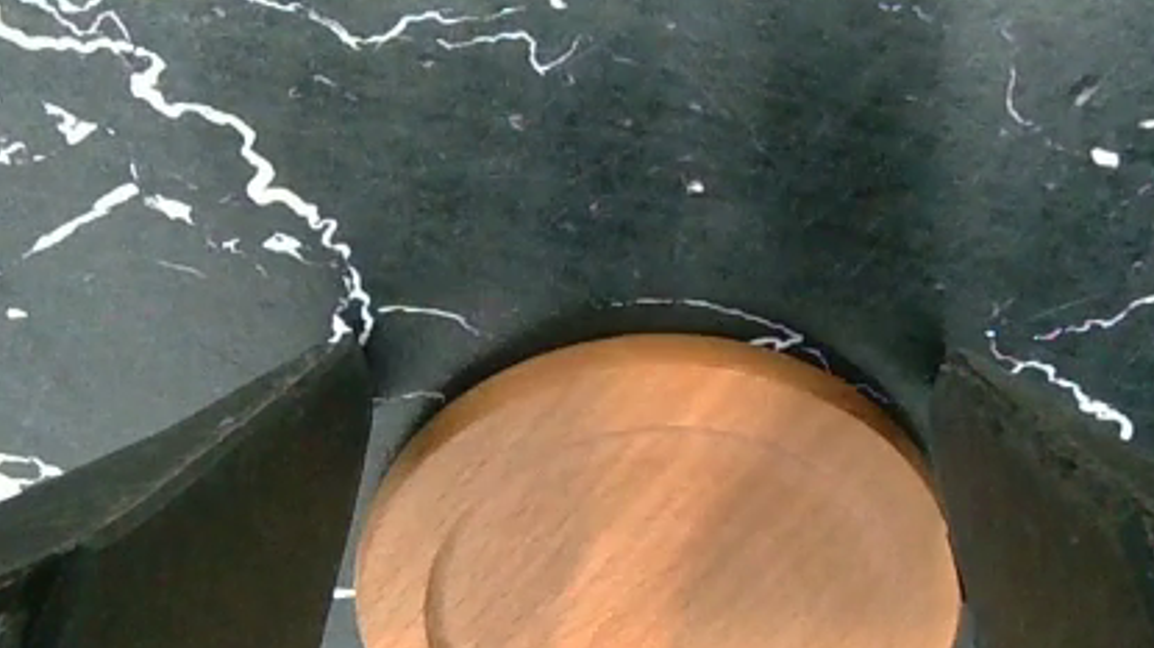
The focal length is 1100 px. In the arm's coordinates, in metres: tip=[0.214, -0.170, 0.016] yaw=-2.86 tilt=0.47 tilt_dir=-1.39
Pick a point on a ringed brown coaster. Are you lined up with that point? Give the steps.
Ringed brown coaster: at (657, 577)
Spot straight below the gripper: (644, 376)
Error right in the image ~ 0.001 m
Error up in the image ~ -0.028 m
Image right, in the arm's axes = (cos(yaw), sin(yaw)) = (cos(-2.86), sin(-2.86)) = (-0.961, -0.278)
Image up, in the arm's axes = (-sin(yaw), cos(yaw)) = (0.278, -0.961)
Move = error right * image right + error up * image up = 0.001 * (-0.961, -0.278) + (-0.028) * (0.278, -0.961) = (-0.009, 0.027) m
New position = tip + move = (0.214, -0.170) + (-0.009, 0.027) = (0.205, -0.143) m
Length of the move = sqrt((-0.009)**2 + 0.027**2) = 0.028 m
Lined up (within 0.02 m)? 0.028 >= 0.02, so no
